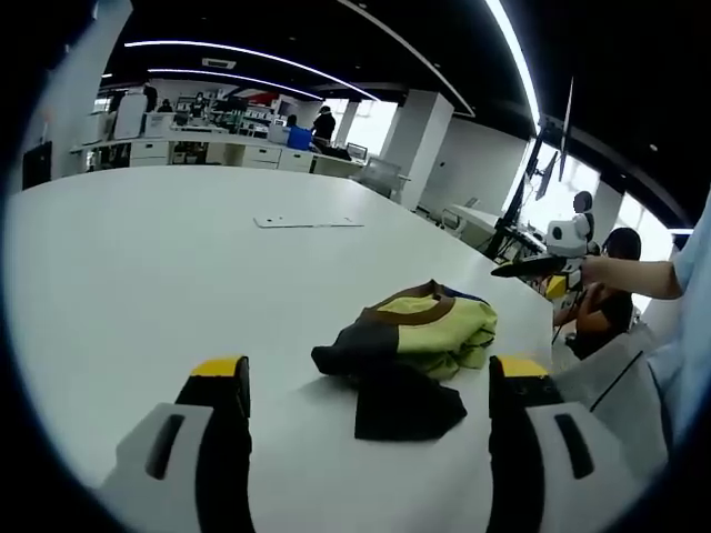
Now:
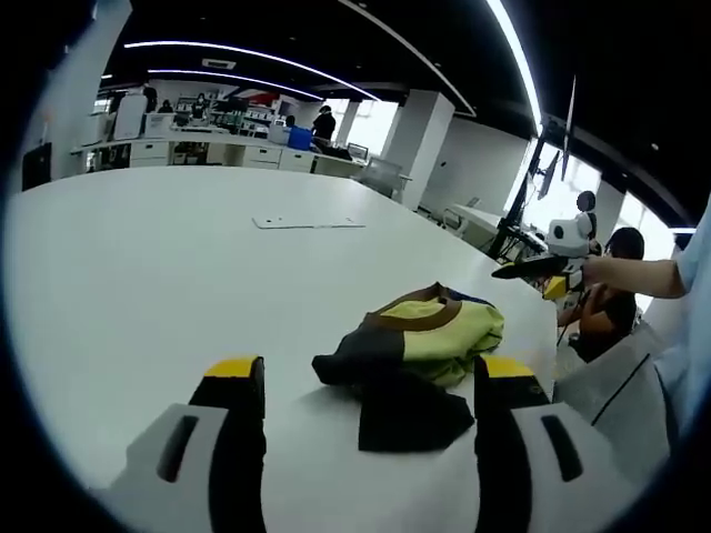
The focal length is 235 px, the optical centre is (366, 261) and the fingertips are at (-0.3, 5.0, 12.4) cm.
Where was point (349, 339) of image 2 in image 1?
[346, 332]
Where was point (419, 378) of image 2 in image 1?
[414, 370]
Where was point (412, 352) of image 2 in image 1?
[407, 345]
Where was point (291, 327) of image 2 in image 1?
[291, 322]
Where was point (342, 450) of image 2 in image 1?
[338, 438]
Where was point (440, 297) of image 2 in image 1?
[435, 293]
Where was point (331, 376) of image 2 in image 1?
[330, 367]
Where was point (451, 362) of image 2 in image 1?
[445, 355]
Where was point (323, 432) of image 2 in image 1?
[320, 421]
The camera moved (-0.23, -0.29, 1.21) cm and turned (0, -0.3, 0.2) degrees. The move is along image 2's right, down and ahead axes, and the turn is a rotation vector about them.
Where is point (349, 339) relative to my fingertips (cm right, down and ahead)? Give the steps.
Same point in image 1: (346, 332)
Lens distortion: small
Without the rotation = (346, 332) rotated by (0, 0.3, -0.2) degrees = (347, 332)
Disparity in y = 332 − 339 = -7 px, too small to triangulate
Depth ≈ 20.7 cm
Right of the camera ≈ -1.5 cm
Down from the camera ≈ 7.2 cm
From the fingertips = (right, down, depth) − fingertips = (-1.5, 7.2, 20.7) − (-0.3, 5.0, 12.4) = (-1.2, 2.2, 8.3) cm
If I closed now, would that point be between the fingertips? no
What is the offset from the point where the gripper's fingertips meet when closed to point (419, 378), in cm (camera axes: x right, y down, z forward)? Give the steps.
Same point in image 1: (414, 370)
Lens distortion: too large to triangulate
Depth ≈ 17.9 cm
Right of the camera ≈ 4.5 cm
Down from the camera ≈ 10.0 cm
From the fingertips = (right, down, depth) − fingertips = (4.5, 10.0, 17.9) − (-0.3, 5.0, 12.4) = (4.8, 5.0, 5.5) cm
If I closed now, would that point be between the fingertips? no
